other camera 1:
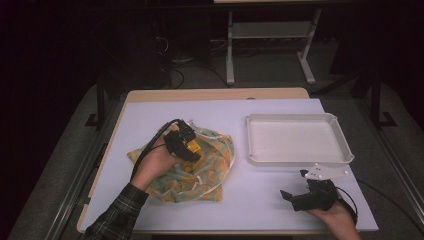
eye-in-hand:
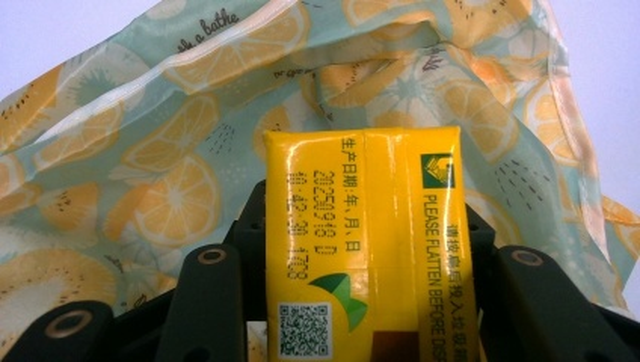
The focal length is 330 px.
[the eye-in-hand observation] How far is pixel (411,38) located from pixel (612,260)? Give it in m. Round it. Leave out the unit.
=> 0.13
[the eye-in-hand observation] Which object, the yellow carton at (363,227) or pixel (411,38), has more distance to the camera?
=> pixel (411,38)
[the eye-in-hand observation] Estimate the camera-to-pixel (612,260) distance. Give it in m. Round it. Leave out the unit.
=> 0.14
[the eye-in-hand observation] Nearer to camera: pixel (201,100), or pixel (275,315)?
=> pixel (275,315)
